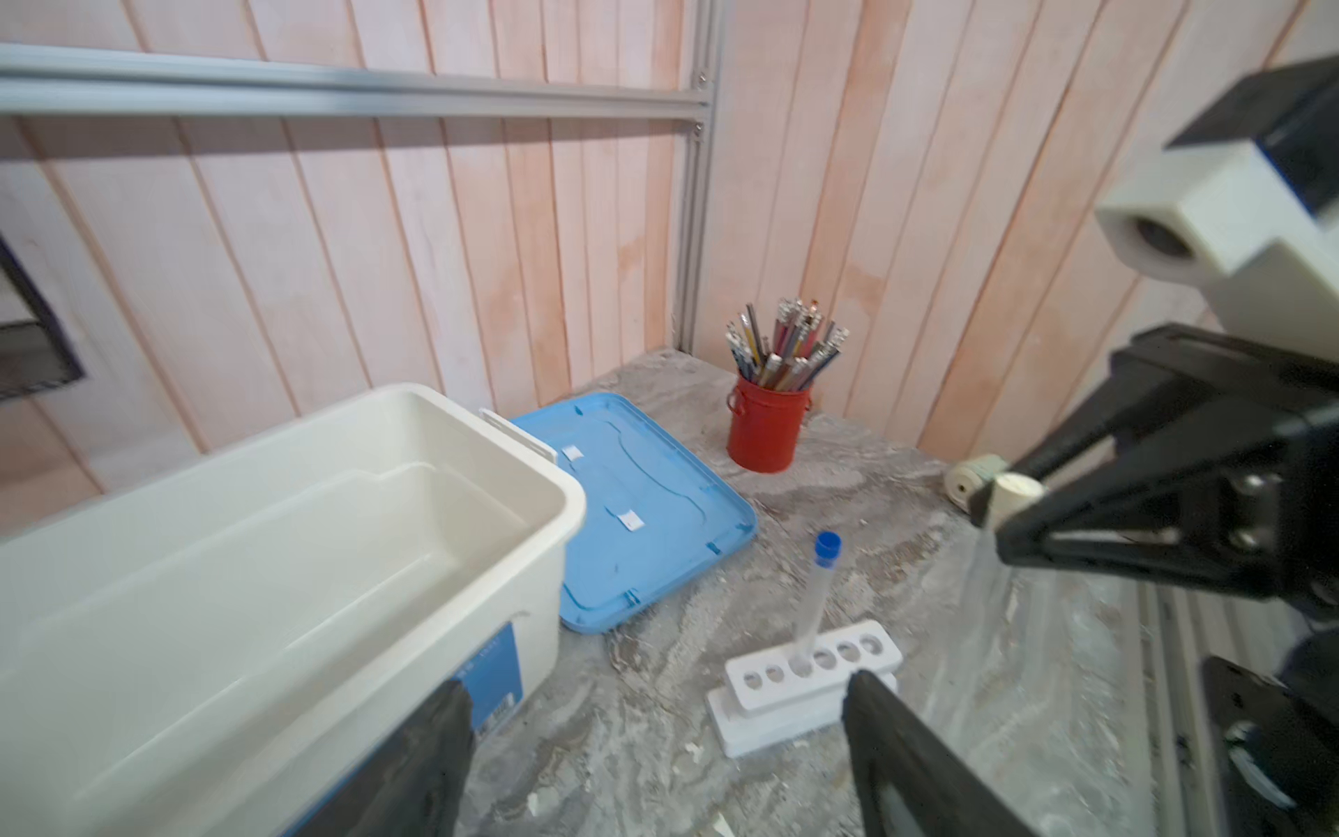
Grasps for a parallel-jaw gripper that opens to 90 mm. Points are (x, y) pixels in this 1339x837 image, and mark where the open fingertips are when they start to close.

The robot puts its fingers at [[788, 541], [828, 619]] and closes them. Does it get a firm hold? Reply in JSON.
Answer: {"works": true}

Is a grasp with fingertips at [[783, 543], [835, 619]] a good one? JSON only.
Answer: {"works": true}

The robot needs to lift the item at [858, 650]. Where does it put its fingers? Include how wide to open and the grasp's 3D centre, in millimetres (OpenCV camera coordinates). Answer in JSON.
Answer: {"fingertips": [[808, 553], [837, 604]], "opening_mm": 39, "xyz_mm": [112, 92, 314]}

